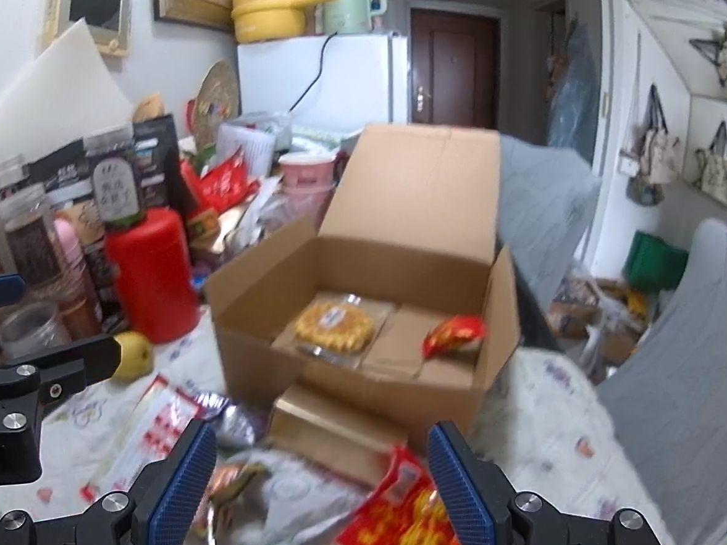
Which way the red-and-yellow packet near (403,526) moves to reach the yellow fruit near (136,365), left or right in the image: left.
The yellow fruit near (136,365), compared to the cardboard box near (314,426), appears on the left side in the image.
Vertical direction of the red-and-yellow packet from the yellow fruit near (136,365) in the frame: down
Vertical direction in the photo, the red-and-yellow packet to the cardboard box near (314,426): up.
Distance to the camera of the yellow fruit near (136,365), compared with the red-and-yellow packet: farther.
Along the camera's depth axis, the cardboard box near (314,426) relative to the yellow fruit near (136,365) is closer.
